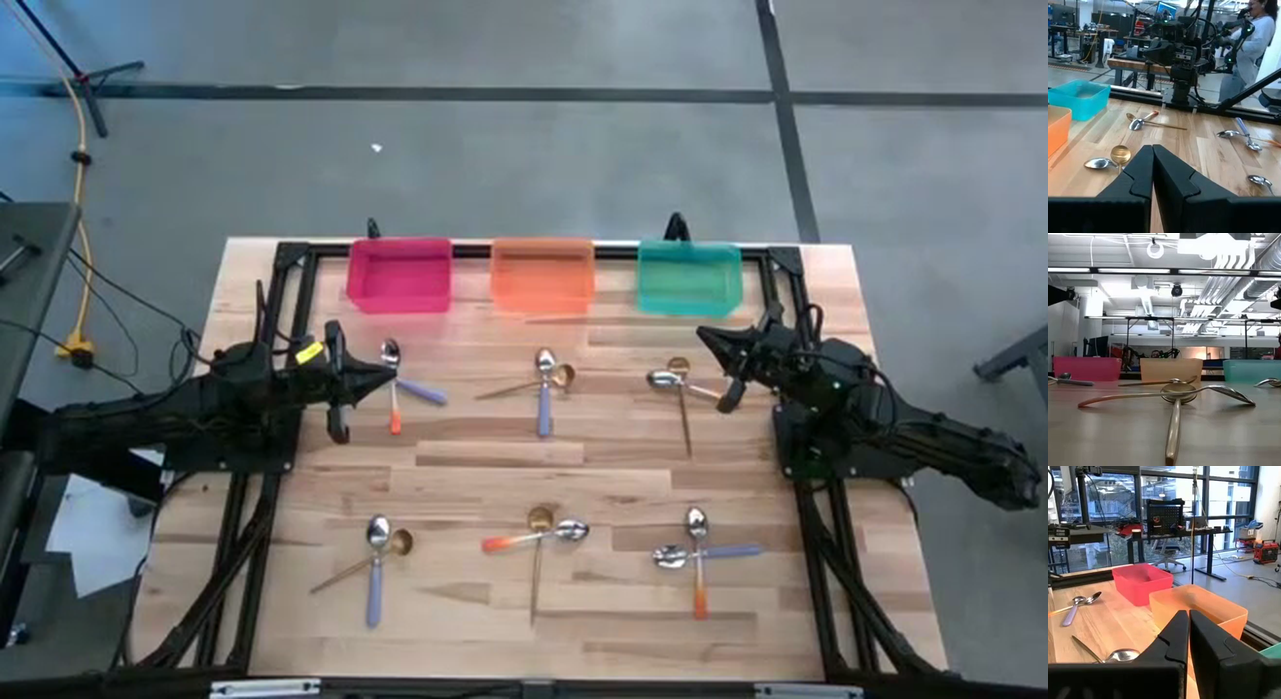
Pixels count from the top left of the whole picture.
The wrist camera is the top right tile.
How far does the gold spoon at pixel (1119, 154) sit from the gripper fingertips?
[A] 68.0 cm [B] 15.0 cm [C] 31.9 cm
[C] 31.9 cm
